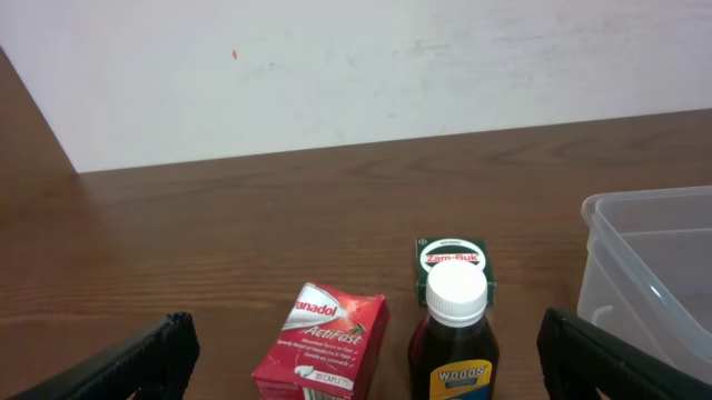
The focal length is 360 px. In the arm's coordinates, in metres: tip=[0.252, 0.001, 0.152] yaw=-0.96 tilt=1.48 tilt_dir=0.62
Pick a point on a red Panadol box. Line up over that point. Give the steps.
Red Panadol box: at (317, 366)
Going straight down, the gripper lands: below the picture
Offset right in the picture ≈ -0.039 m
Offset up in the picture ≈ 0.080 m
Picture right, in the arm's axes = (cos(yaw), sin(yaw)) = (cos(-0.96), sin(-0.96)) = (0.574, -0.819)
Picture up, in the arm's axes = (-sin(yaw), cos(yaw)) = (0.819, 0.574)
Move = offset right × picture right + offset up × picture up = -0.039 × (0.574, -0.819) + 0.080 × (0.819, 0.574) = (0.043, 0.078) m
New position = tip + move = (0.252, 0.001) + (0.043, 0.078) = (0.295, 0.079) m
Distance to move = √(0.043² + 0.078²) = 0.089 m
Lined up before the move (within 0.02 m)? 0.089 ≥ 0.02, so no
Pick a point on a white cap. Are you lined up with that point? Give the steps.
White cap: at (456, 289)
Going straight down, the gripper lands: below the picture
Offset right in the picture ≈ 0.043 m
Offset up in the picture ≈ 0.065 m
Picture right, in the arm's axes = (cos(yaw), sin(yaw)) = (cos(-0.96), sin(-0.96)) = (0.574, -0.819)
Picture up, in the arm's axes = (-sin(yaw), cos(yaw)) = (0.819, 0.574)
Move = offset right × picture right + offset up × picture up = 0.043 × (0.574, -0.819) + 0.065 × (0.819, 0.574) = (0.078, 0.002) m
New position = tip + move = (0.252, 0.001) + (0.078, 0.002) = (0.330, 0.003) m
Distance to move = √(0.078² + 0.002²) = 0.078 m
Lined up (within 0.02 m)? 0.078 ≥ 0.02, so no
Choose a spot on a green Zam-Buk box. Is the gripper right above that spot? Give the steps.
Green Zam-Buk box: at (436, 250)
Going straight down, the gripper lands: below the picture
Offset right in the picture ≈ 0.058 m
Offset up in the picture ≈ 0.193 m
Picture right, in the arm's axes = (cos(yaw), sin(yaw)) = (cos(-0.96), sin(-0.96)) = (0.574, -0.819)
Picture up, in the arm's axes = (-sin(yaw), cos(yaw)) = (0.819, 0.574)
Move = offset right × picture right + offset up × picture up = 0.058 × (0.574, -0.819) + 0.193 × (0.819, 0.574) = (0.191, 0.063) m
New position = tip + move = (0.252, 0.001) + (0.191, 0.063) = (0.443, 0.064) m
Distance to move = √(0.191² + 0.063²) = 0.201 m
Lined up (within 0.02 m)? 0.201 ≥ 0.02, so no
